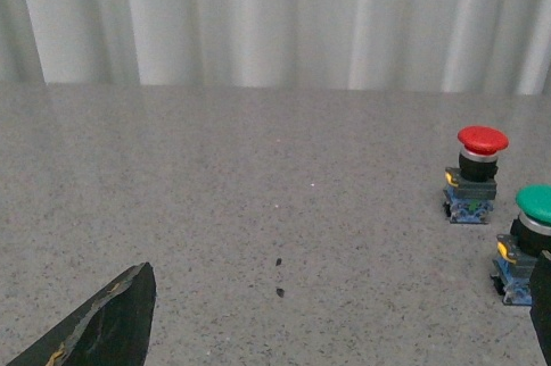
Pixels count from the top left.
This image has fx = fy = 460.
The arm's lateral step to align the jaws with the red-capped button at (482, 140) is 13.8cm to the right.
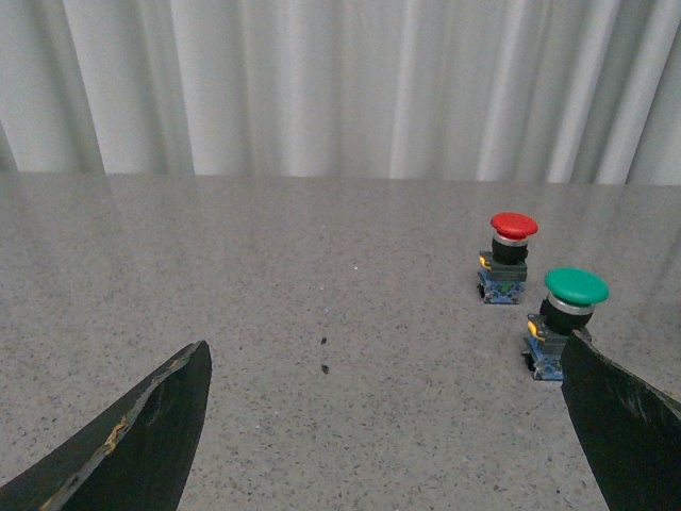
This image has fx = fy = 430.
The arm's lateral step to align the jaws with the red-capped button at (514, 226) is 13.6cm to the right.
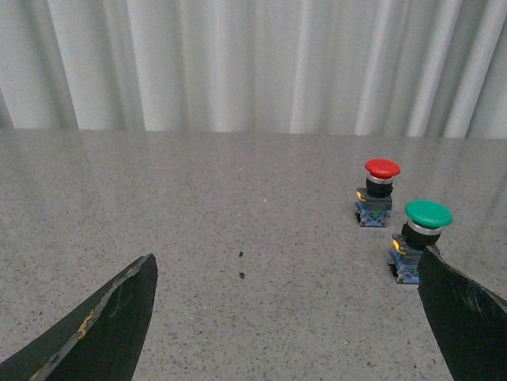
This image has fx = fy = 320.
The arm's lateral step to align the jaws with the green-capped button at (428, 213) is 14.4cm to the right.
